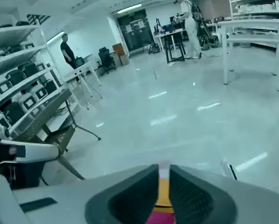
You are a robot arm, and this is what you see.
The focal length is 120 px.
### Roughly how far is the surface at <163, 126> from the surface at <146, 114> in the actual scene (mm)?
Best guess: 335mm.

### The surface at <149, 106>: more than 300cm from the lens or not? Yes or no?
No.

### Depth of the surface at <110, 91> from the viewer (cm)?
Around 275.7cm.

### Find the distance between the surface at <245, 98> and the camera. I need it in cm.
About 93.3cm.

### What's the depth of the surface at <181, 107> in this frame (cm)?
Roughly 125.6cm.

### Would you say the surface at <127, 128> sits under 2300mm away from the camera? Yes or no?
Yes.

